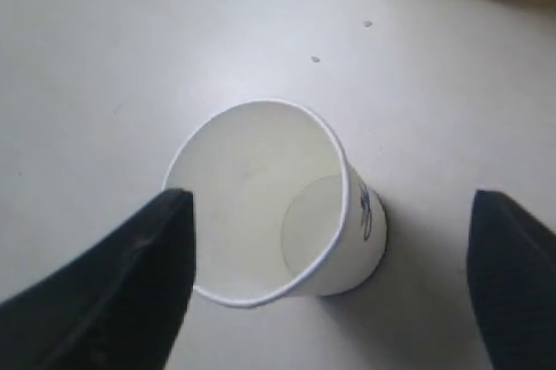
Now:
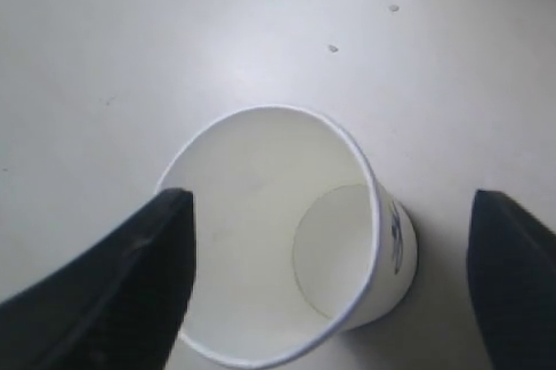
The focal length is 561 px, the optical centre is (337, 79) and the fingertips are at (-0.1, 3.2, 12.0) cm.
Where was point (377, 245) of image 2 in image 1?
[346, 210]
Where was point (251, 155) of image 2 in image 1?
[245, 146]
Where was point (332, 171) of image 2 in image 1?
[316, 163]
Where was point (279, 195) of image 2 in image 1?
[269, 184]
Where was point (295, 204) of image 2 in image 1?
[283, 193]
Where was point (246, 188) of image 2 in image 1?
[239, 177]
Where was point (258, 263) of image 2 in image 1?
[250, 241]
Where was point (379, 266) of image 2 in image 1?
[348, 227]
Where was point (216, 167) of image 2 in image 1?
[214, 156]
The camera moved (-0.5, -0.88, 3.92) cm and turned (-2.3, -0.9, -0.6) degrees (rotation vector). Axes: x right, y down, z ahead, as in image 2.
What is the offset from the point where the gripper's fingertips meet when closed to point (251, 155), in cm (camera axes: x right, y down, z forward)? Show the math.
Match in image 1: (245, 146)
Lens distortion: small
Without the rotation = (245, 146) rotated by (2.3, 0.9, 0.6) degrees = (254, 122)
Disparity in y = 122 − 155 = -33 px
Pixels from centre = 122 − 79 = 43 px
Depth = (focal length × move down − pixels from centre × move ahead) ÷ disparity = (561 × (-0.88) − 43 × 3.92) ÷ (-33) = (-493.68 − 168.56) ÷ (-33) = -662.24 ÷ (-33) = 20.1 cm
Right of the camera = (x − centre x) × depth ÷ focal length = (251 − 337) × 20.1 ÷ 561 = -3.1 cm
Down from the camera = (y − centre y) × depth ÷ focal length = (155 − 79) × 20.1 ÷ 561 = 2.7 cm
Offset = (right, down, depth) − fingertips = (-3.1, 2.7, 20.1) − (-0.1, 3.2, 12.0) = (-3.0, -0.5, 8.1) cm
Would closing now pinch that exact spot? no
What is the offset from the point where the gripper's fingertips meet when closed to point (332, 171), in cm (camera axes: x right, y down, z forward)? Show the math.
Match in image 1: (316, 163)
Lens distortion: small
Without the rotation = (316, 163) rotated by (2.3, 0.9, 0.6) degrees = (324, 140)
Disparity in y = 140 − 171 = -31 px
Pixels from centre = 140 − 79 = 61 px
Depth = (focal length × move down − pixels from centre × move ahead) ÷ disparity = (561 × (-0.88) − 61 × 3.92) ÷ (-31) = (-493.68 − 239.12) ÷ (-31) = -732.8 ÷ (-31) = 23.6 cm
Right of the camera = (x − centre x) × depth ÷ focal length = (332 − 337) × 23.6 ÷ 561 = -0.2 cm
Down from the camera = (y − centre y) × depth ÷ focal length = (171 − 79) × 23.6 ÷ 561 = 3.9 cm
Offset = (right, down, depth) − fingertips = (-0.2, 3.9, 23.6) − (-0.1, 3.2, 12.0) = (-0.1, 0.7, 11.6) cm
Would closing now pinch that exact spot? no
